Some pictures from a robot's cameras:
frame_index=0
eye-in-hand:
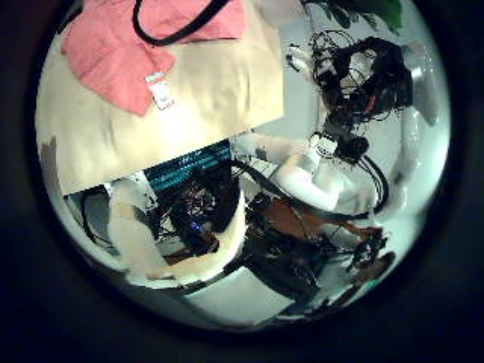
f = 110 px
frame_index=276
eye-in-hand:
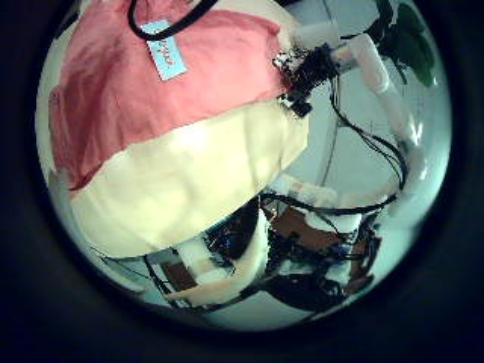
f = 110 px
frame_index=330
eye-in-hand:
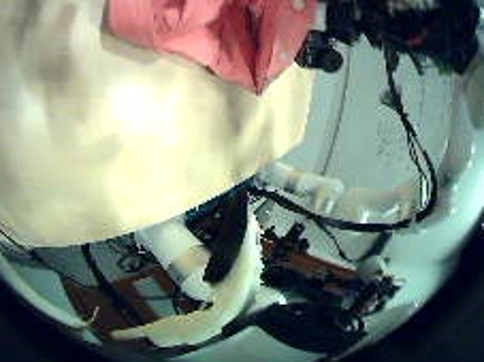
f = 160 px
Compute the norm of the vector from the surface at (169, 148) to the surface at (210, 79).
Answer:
0.133 m
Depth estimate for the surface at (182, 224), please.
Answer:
0.383 m
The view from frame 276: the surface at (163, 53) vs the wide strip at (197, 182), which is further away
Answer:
the wide strip at (197, 182)
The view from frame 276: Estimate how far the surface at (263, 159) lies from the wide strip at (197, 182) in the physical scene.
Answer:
0.234 m
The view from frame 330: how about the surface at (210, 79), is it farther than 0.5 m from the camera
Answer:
no
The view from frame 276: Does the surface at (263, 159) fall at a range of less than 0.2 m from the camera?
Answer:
no
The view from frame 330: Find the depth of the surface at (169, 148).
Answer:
0.246 m
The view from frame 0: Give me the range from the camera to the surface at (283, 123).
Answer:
1.185 m
